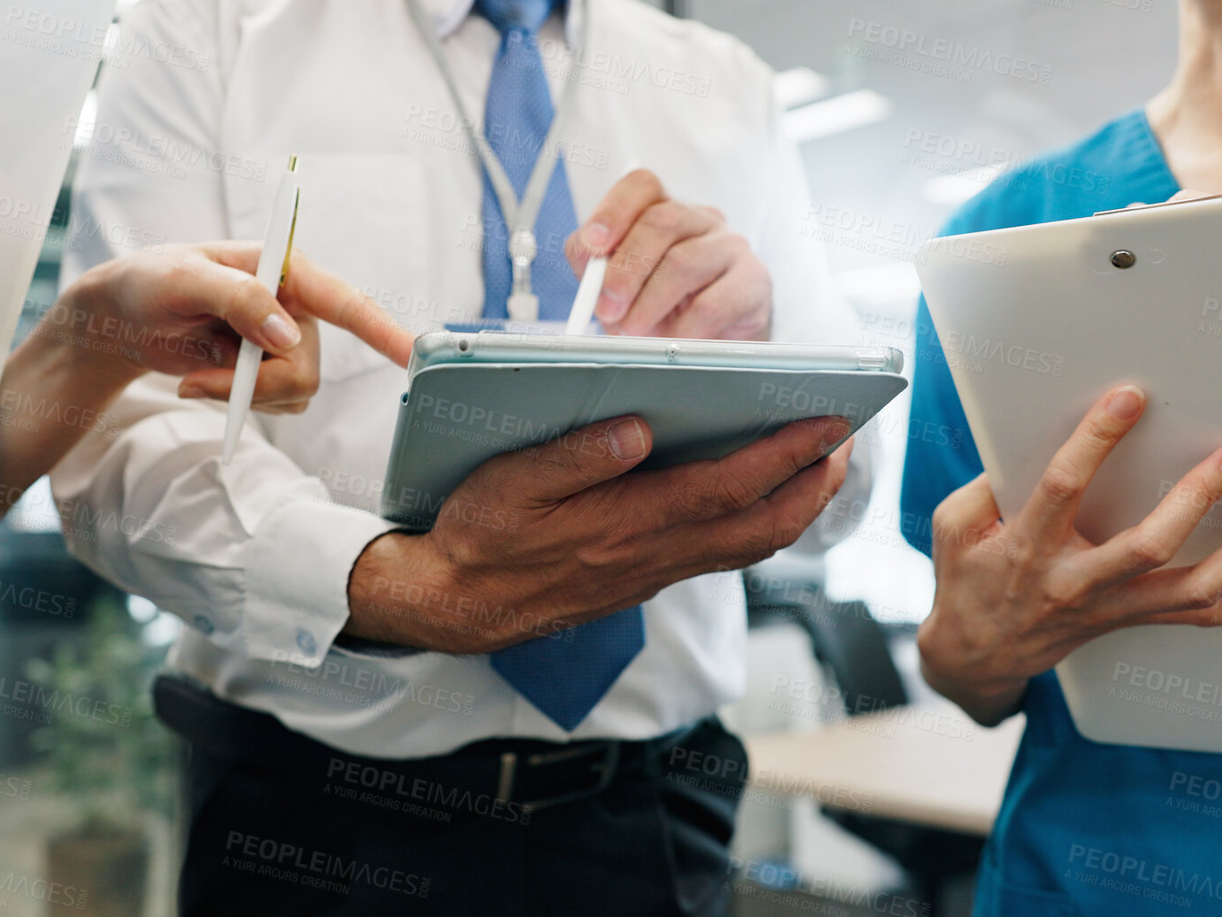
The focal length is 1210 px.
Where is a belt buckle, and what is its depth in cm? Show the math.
Location: (554, 757)
Opposite edges: (499, 783), (617, 764)
Apparent size = √((617 − 499)² + (783 − 764)²) = 120 px
Actual size ≈ 6.8 cm
Distance from the camera = focal length × actual size / apparent size = 1210 × 6.8 / 120 = 68.6 cm
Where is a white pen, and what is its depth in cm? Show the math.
Location: (272, 282)
Opposite edges: (224, 463), (297, 157)
Apparent size = √((297 − 224)² + (463 − 157)²) = 315 px
Actual size ≈ 14.5 cm
Distance from the camera = focal length × actual size / apparent size = 1210 × 14.5 / 315 = 55.7 cm
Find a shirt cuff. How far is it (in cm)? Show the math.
Location: (302, 579)
Opposite edges: (268, 660), (335, 504)
Apparent size = √((335 − 268)² + (660 − 504)²) = 170 px
Actual size ≈ 9.1 cm
Distance from the camera = focal length × actual size / apparent size = 1210 × 9.1 / 170 = 64.8 cm
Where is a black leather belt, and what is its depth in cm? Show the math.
Location: (452, 770)
Opposite edges: (154, 712), (655, 770)
Apparent size = √((655 − 154)² + (770 − 712)²) = 504 px
Actual size ≈ 29.7 cm
Distance from the camera = focal length × actual size / apparent size = 1210 × 29.7 / 504 = 71.3 cm
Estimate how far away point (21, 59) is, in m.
0.48
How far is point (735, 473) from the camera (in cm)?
51.4
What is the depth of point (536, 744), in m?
0.71
